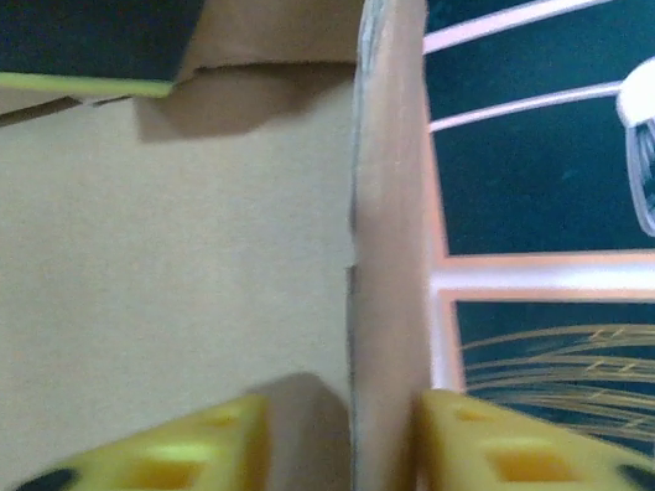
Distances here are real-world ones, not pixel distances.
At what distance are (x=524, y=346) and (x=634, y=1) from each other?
26.7cm

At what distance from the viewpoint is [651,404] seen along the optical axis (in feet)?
1.34

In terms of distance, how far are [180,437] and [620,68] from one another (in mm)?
325

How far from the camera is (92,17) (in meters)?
0.08

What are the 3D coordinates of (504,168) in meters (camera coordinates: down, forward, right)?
(-0.055, 0.343, 0.125)

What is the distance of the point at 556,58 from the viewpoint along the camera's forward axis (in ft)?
0.98

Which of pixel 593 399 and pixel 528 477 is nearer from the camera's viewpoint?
pixel 528 477

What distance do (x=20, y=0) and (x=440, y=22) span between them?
28.2cm

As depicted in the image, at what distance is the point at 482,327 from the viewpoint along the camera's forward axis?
0.42 metres

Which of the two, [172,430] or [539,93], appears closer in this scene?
[172,430]

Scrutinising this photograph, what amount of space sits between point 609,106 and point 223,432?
12.62 inches

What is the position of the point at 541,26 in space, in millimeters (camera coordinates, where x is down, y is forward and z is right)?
(-133, 292, 130)

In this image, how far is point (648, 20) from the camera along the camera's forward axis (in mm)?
275

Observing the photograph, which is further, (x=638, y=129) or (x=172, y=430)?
(x=638, y=129)

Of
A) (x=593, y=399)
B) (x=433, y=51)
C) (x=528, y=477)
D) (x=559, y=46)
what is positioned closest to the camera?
(x=528, y=477)

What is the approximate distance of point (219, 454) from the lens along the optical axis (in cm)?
6.9

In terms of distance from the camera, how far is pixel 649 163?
0.31m

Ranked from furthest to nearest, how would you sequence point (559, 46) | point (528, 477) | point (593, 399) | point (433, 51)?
point (593, 399)
point (433, 51)
point (559, 46)
point (528, 477)

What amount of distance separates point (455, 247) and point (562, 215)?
8.2 cm

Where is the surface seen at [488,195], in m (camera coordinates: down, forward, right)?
(-0.037, 0.357, 0.118)

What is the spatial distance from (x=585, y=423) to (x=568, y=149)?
10.33 inches

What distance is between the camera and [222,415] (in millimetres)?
81

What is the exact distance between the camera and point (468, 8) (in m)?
0.30
